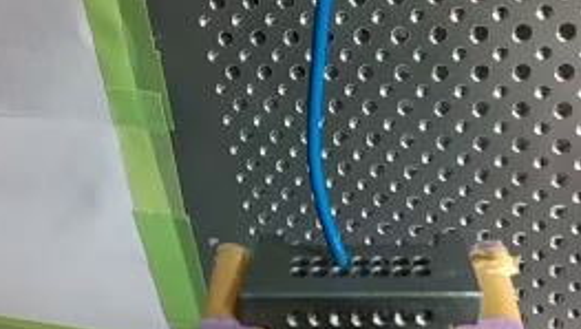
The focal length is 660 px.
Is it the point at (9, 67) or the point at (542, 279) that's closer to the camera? That's the point at (542, 279).
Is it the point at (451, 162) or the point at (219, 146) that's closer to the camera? That's the point at (451, 162).
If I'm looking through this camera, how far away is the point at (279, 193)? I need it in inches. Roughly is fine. Roughly 16 in.
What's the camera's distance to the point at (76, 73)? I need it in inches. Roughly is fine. Around 17 in.
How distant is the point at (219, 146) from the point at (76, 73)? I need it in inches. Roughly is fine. They're about 4 in apart.
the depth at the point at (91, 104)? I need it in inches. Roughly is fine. Maybe 17 in.
